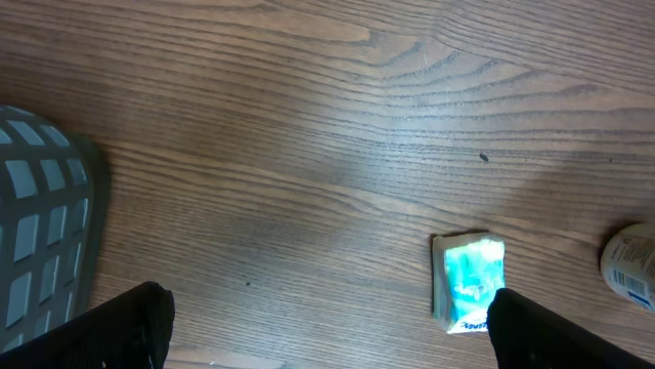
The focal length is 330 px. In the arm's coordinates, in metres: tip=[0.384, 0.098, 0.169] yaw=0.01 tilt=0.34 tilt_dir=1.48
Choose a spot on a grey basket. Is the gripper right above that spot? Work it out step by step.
Grey basket: pixel (53, 168)
Going straight down, the gripper lands at: (320, 201)
Error right in the image ≈ -0.150 m
Error up in the image ≈ 0.031 m
Image right, in the arm's axes = (cos(yaw), sin(yaw)) = (cos(0.01), sin(0.01)) = (1.000, 0.010)
Image up, in the arm's axes = (-sin(yaw), cos(yaw)) = (-0.010, 1.000)
Move = error right × image right + error up × image up = -0.150 × (1.000, 0.010) + 0.031 × (-0.010, 1.000) = (-0.150, 0.029) m
New position = tip + move = (0.384, 0.098) + (-0.150, 0.029) = (0.234, 0.127) m
Length of the move = √((-0.150)² + 0.029²) = 0.153 m
Lined up (within 0.02 m)? 0.153 ≥ 0.02, so no
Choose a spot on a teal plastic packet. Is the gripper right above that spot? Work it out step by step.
Teal plastic packet: pixel (467, 254)
Going straight down, the gripper lands at: (320, 201)
Error right in the image ≈ 0.111 m
Error up in the image ≈ -0.035 m
Image right, in the arm's axes = (cos(yaw), sin(yaw)) = (cos(0.01), sin(0.01)) = (1.000, 0.010)
Image up, in the arm's axes = (-sin(yaw), cos(yaw)) = (-0.010, 1.000)
Move = error right × image right + error up × image up = 0.111 × (1.000, 0.010) + (-0.035) × (-0.010, 1.000) = (0.111, -0.034) m
New position = tip + move = (0.384, 0.098) + (0.111, -0.034) = (0.495, 0.064) m
Length of the move = √(0.111² + (-0.034)²) = 0.116 m
Lined up (within 0.02 m)? 0.116 ≥ 0.02, so no
